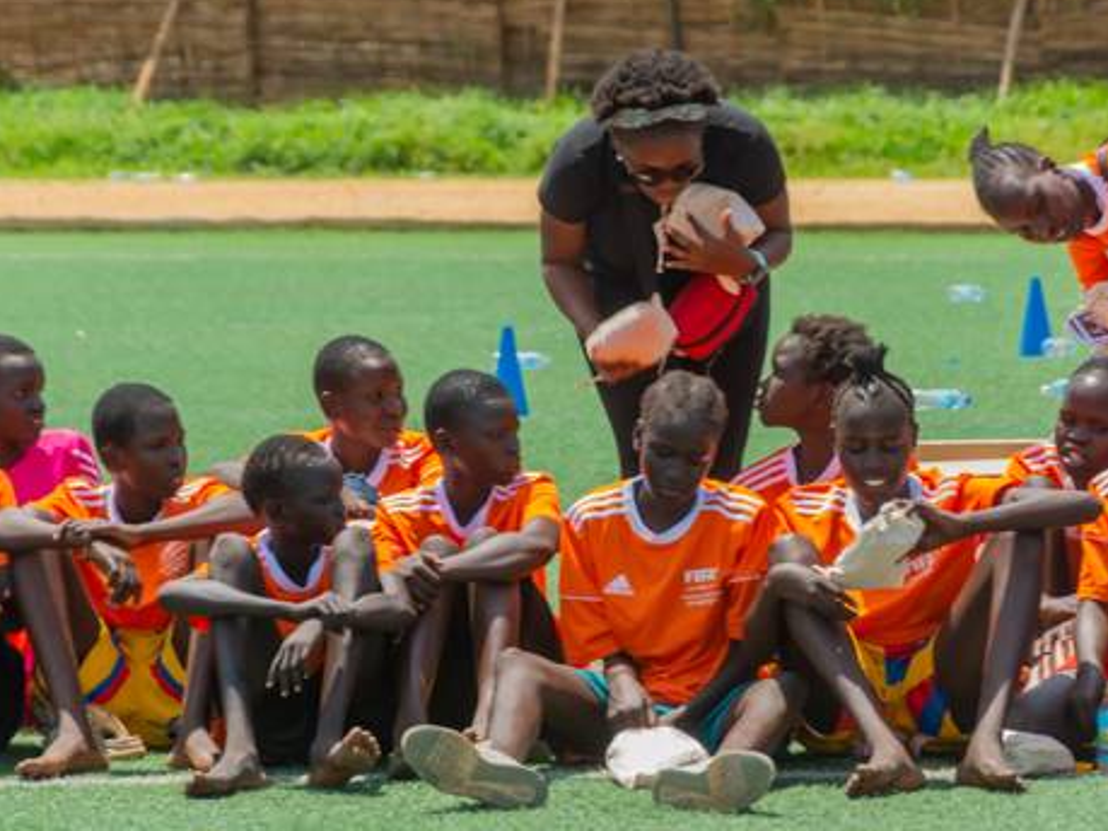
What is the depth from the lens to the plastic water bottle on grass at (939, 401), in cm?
2554.7
